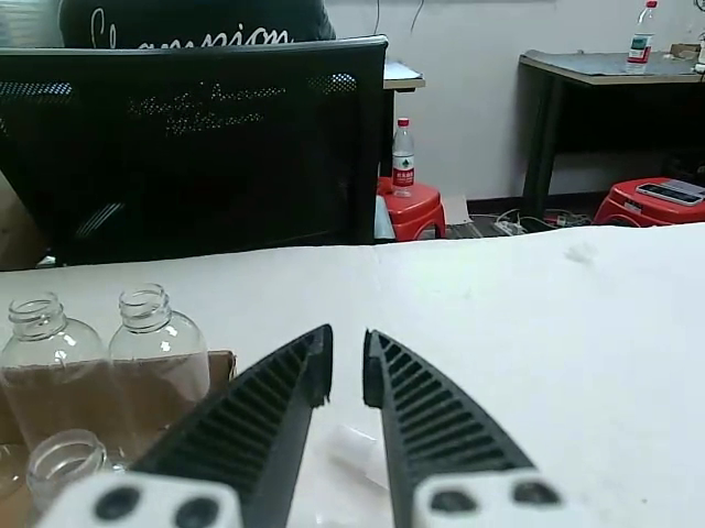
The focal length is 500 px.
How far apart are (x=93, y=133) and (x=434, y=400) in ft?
1.826

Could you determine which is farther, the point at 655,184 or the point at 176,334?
the point at 655,184

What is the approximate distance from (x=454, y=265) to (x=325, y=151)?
0.807ft

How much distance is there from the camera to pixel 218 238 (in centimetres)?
64.8

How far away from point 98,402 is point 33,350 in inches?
1.41

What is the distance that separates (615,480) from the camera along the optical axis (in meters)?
0.259

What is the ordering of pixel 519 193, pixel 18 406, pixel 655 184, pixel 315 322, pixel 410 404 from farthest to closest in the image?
pixel 519 193
pixel 655 184
pixel 315 322
pixel 18 406
pixel 410 404

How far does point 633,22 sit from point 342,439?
2205 millimetres

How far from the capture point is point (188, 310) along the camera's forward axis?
1.298ft

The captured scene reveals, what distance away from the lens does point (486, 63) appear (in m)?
1.957

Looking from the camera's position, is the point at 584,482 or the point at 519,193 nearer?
the point at 584,482

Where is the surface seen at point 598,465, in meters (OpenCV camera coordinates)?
(0.128, 0.108, 0.267)

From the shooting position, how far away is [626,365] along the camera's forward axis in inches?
13.26

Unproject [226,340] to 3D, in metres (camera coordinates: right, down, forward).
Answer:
(-0.098, 0.056, 0.363)

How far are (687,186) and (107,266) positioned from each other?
160.8cm

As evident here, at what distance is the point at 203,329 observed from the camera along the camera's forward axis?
37.6 centimetres

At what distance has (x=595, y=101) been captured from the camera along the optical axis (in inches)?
73.24

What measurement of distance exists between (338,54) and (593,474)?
44.5cm

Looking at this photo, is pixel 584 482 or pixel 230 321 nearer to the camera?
pixel 584 482

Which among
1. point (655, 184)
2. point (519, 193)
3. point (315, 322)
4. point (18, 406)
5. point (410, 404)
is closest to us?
point (410, 404)

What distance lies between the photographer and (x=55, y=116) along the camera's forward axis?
20.46 inches

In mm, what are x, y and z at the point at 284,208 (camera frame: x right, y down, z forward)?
(-99, -73, 647)

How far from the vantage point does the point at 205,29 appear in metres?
0.709
